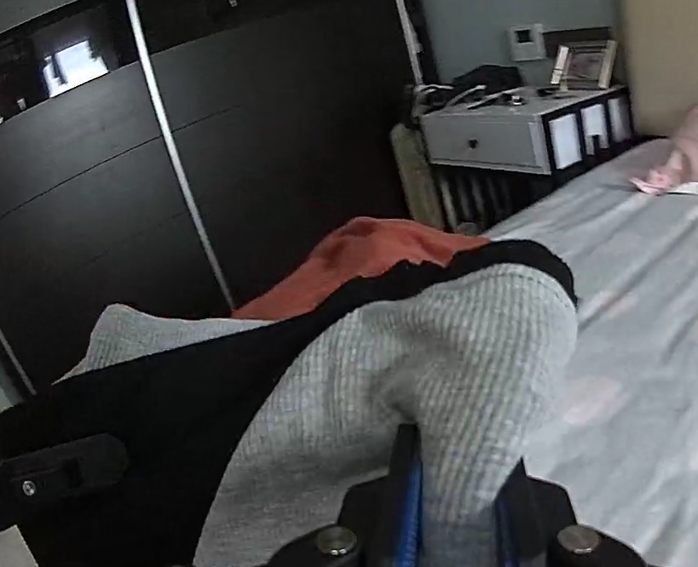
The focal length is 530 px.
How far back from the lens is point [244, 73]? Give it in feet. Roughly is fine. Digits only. 5
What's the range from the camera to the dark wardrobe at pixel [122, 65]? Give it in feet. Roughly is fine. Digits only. 4
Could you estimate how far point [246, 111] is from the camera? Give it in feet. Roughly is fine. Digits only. 5
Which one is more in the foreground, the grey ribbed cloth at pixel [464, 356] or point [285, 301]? grey ribbed cloth at pixel [464, 356]
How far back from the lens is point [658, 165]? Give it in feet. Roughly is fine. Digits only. 3
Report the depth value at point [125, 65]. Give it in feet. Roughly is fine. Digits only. 4
